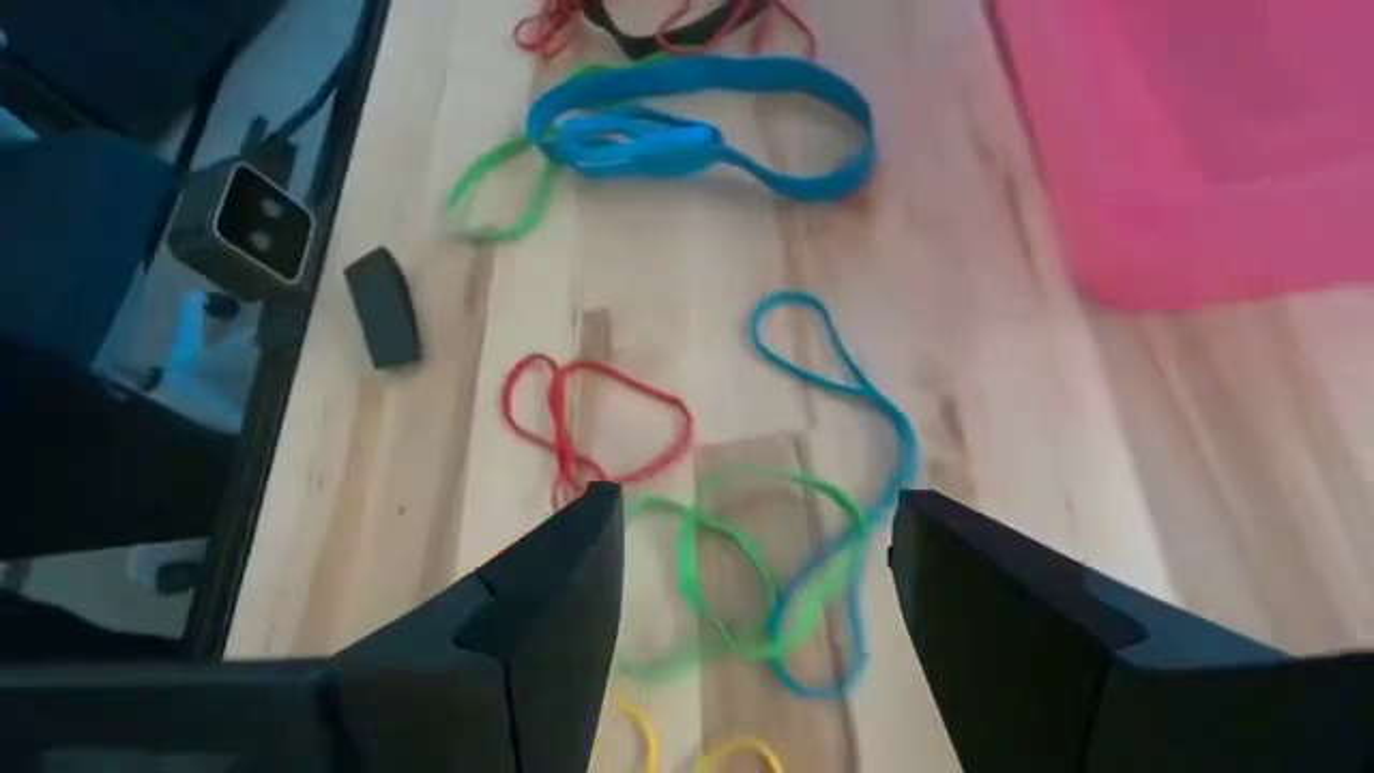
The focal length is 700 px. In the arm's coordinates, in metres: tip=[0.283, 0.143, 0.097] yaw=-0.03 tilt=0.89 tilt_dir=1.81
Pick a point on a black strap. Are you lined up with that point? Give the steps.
Black strap: at (694, 33)
Spot straight below the gripper: (854, 620)
Offset right in the picture ≈ -0.045 m
Offset up in the picture ≈ 0.262 m
Picture right, in the arm's axes = (cos(yaw), sin(yaw)) = (cos(-0.03), sin(-0.03)) = (1.000, -0.030)
Picture up, in the arm's axes = (-sin(yaw), cos(yaw)) = (0.030, 1.000)
Move = offset right * picture right + offset up * picture up = -0.045 * (1.000, -0.030) + 0.262 * (0.030, 1.000) = (-0.037, 0.263) m
New position = tip + move = (0.283, 0.143) + (-0.037, 0.263) = (0.246, 0.406) m
Distance to move = sqrt((-0.037)^2 + 0.263^2) = 0.266 m
Lined up (within 0.02 m)? 0.266 >= 0.02, so no
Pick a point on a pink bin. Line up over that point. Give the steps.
Pink bin: at (1199, 97)
Spot straight below the gripper: (854, 620)
Offset right in the picture ≈ 0.137 m
Offset up in the picture ≈ 0.170 m
Picture right, in the arm's axes = (cos(yaw), sin(yaw)) = (cos(-0.03), sin(-0.03)) = (1.000, -0.030)
Picture up, in the arm's axes = (-sin(yaw), cos(yaw)) = (0.030, 1.000)
Move = offset right * picture right + offset up * picture up = 0.137 * (1.000, -0.030) + 0.170 * (0.030, 1.000) = (0.142, 0.166) m
New position = tip + move = (0.283, 0.143) + (0.142, 0.166) = (0.425, 0.309) m
Distance to move = sqrt(0.142^2 + 0.166^2) = 0.218 m
Lined up before the move (within 0.02 m)? 0.218 >= 0.02, so no
